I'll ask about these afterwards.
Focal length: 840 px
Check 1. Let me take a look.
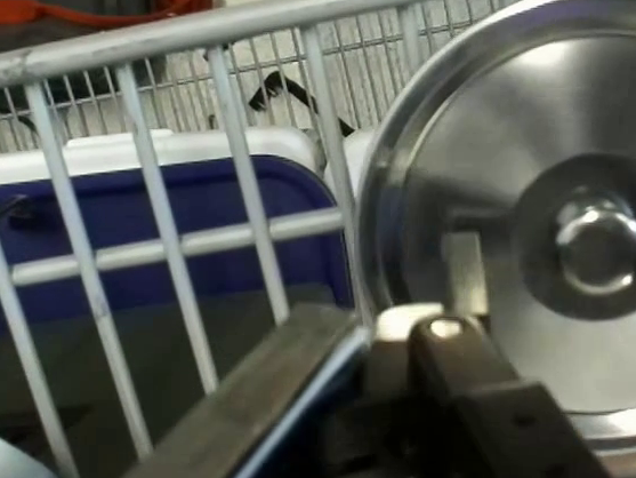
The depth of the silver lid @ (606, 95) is 15.9 centimeters.
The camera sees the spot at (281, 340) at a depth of 12.1 centimeters.
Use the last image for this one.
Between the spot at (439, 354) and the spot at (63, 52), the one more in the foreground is the spot at (439, 354).
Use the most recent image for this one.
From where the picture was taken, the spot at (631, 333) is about 16.6 centimeters away.
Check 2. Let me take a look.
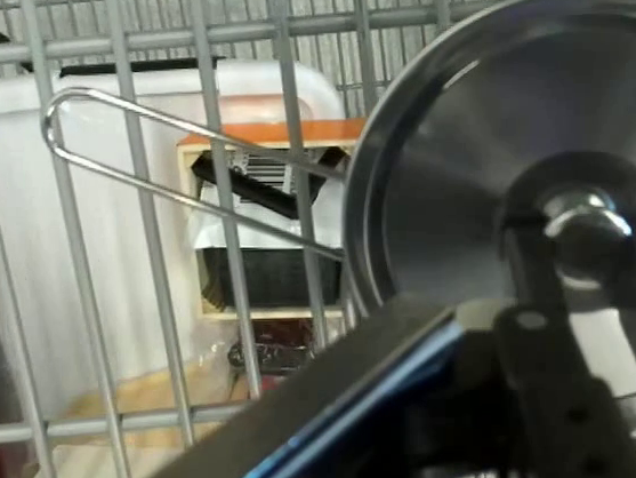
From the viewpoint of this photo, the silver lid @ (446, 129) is 19.3 centimeters away.
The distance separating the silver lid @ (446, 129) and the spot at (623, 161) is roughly 4.2 centimeters.
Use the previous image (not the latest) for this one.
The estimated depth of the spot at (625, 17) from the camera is 15.5 centimeters.
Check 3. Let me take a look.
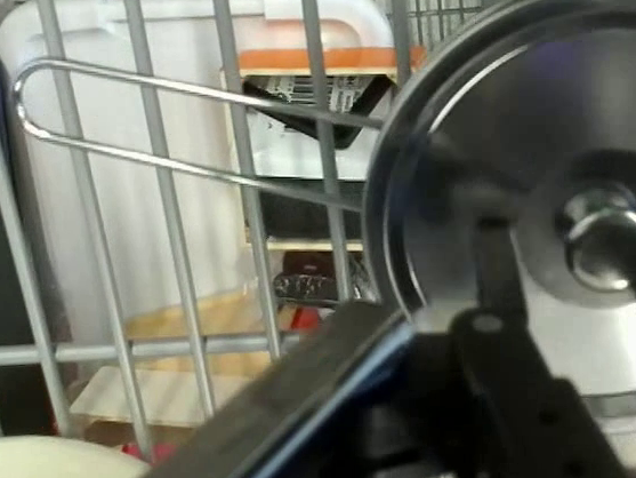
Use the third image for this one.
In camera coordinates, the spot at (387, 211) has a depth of 18.7 centimeters.
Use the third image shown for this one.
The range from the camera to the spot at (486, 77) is 17.2 centimeters.
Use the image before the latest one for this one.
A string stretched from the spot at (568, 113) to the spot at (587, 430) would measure 11.1 centimeters.
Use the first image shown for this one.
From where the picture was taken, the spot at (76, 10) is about 86.8 centimeters away.
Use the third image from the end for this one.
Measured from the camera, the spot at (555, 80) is 16.1 centimeters away.
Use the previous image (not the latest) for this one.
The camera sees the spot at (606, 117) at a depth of 18.6 centimeters.
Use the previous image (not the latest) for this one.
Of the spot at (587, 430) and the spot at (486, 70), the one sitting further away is the spot at (486, 70).
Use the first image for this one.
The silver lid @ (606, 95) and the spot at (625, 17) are 1.5 centimeters apart.
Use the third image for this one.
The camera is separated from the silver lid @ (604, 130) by 17.1 centimeters.
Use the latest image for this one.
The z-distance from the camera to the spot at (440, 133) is 17.8 centimeters.
